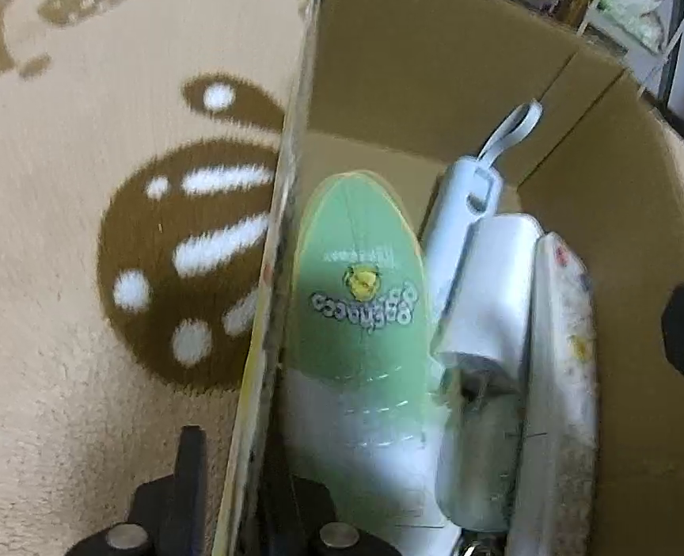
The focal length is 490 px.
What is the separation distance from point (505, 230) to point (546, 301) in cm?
3.5

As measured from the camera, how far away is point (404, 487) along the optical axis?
0.518 feet

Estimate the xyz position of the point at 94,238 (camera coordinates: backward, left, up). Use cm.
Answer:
(-19.3, 10.6, 1.9)

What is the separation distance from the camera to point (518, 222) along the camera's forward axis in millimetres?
183

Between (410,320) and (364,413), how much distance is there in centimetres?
3.6

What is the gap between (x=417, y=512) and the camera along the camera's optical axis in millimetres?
159

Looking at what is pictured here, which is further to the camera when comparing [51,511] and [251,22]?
[251,22]

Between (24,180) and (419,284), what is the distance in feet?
0.616

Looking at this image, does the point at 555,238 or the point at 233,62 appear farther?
the point at 233,62

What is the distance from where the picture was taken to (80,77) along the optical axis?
236 millimetres

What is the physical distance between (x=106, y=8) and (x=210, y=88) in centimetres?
12.7

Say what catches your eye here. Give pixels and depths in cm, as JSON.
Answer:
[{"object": "cardboard box", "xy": [435, 61], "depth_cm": 19.5}, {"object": "green oval Pochacco board", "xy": [356, 338], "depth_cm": 16.3}]

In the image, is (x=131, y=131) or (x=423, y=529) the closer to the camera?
(x=423, y=529)

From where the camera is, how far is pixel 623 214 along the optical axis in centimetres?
17.9

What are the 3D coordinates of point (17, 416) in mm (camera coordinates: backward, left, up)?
(-153, 124, -53)

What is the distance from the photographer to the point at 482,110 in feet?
0.715

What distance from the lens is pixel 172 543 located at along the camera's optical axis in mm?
71

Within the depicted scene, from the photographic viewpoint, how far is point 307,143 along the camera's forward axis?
23.5cm
